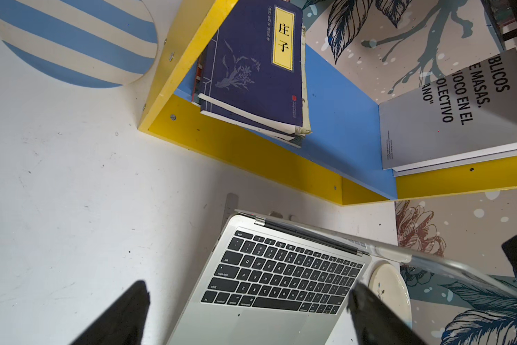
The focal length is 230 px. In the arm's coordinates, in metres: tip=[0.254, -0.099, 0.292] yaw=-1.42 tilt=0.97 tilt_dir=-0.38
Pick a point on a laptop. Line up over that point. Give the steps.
Laptop: at (258, 331)
Where the gripper would land: (123, 257)
Offset right in the image ≈ 0.189 m
Offset up in the image ≈ -0.101 m
Image right, in the arm's axes = (cos(yaw), sin(yaw)) = (cos(-1.42), sin(-1.42)) = (0.150, -0.989)
Image up, in the arm's axes = (-sin(yaw), cos(yaw)) = (0.989, 0.150)
Move = offset right × image right + offset up × image up = 0.189 × (0.150, -0.989) + (-0.101) × (0.989, 0.150) = (-0.072, -0.202) m
New position = tip + move = (0.254, -0.099) + (-0.072, -0.202) = (0.182, -0.301) m
Distance to move = √((-0.072)² + (-0.202)²) = 0.214 m
Already lined up (within 0.02 m)? 0.214 ≥ 0.02, so no
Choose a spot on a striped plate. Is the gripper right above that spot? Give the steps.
Striped plate: at (66, 24)
Where the gripper would land: (123, 257)
Offset right in the image ≈ -0.119 m
Offset up in the image ≈ 0.292 m
Image right, in the arm's axes = (cos(yaw), sin(yaw)) = (cos(-1.42), sin(-1.42)) = (0.150, -0.989)
Image up, in the arm's axes = (-sin(yaw), cos(yaw)) = (0.989, 0.150)
Move = offset right × image right + offset up × image up = -0.119 × (0.150, -0.989) + 0.292 × (0.989, 0.150) = (0.271, 0.161) m
New position = tip + move = (0.254, -0.099) + (0.271, 0.161) = (0.525, 0.062) m
Distance to move = √(0.271² + 0.161²) = 0.315 m
Lined up (within 0.02 m)? 0.315 ≥ 0.02, so no
